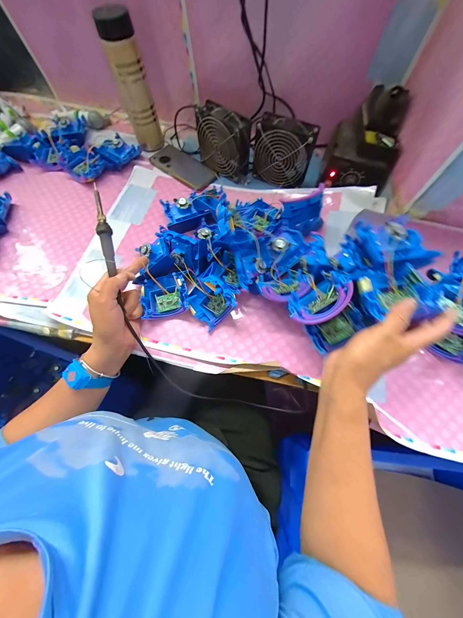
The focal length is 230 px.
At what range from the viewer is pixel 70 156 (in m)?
0.514

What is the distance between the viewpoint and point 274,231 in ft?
1.466

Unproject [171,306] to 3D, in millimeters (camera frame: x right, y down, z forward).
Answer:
(-106, -4, 398)

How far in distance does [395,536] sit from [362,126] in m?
0.966

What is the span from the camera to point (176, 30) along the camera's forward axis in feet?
1.555

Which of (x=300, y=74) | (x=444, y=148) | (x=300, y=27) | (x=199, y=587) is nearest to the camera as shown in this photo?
(x=199, y=587)

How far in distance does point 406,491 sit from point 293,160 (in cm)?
89.6

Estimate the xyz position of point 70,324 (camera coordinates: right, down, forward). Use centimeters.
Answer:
(-28.2, 2.7, 39.4)

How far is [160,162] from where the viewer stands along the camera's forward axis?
0.551m

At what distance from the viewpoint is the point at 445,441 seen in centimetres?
31.5

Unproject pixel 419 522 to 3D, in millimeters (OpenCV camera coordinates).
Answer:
(471, 532, 563)

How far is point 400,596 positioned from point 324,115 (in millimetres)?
1130

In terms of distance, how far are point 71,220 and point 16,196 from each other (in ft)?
0.527

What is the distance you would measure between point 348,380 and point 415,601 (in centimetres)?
67.8

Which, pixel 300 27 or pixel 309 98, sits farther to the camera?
pixel 309 98

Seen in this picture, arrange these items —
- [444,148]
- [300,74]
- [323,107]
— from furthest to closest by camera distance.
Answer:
[323,107] → [300,74] → [444,148]

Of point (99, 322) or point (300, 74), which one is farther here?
point (300, 74)

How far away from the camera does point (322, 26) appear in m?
0.409

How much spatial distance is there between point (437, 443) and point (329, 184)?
0.499 meters

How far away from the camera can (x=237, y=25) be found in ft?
1.428

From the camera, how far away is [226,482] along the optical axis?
0.780 feet

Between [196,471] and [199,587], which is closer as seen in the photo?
[199,587]

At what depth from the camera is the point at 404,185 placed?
39.3cm
